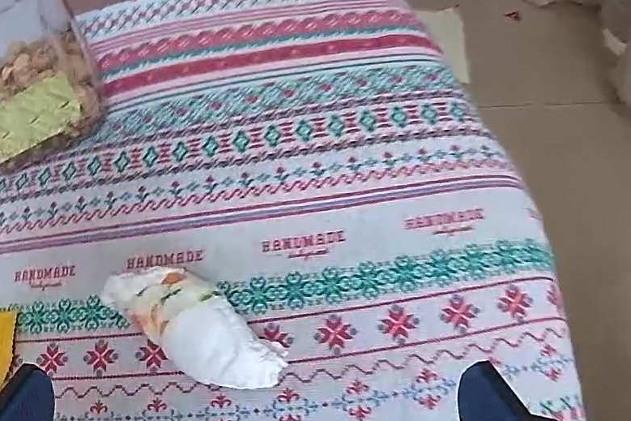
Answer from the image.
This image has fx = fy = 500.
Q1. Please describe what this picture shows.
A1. The picture shows a crumpled, mostly white item lying on a colorfully patterned cloth, with a clear container of light brown pieces at the upper left and two dark gripper tips at the bottom edge.

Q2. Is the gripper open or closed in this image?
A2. The gripper is open.

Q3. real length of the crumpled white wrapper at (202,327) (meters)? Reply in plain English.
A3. I'd say 0.077 m.

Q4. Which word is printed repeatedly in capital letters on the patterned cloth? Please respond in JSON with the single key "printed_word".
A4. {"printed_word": "HANDMADE"}

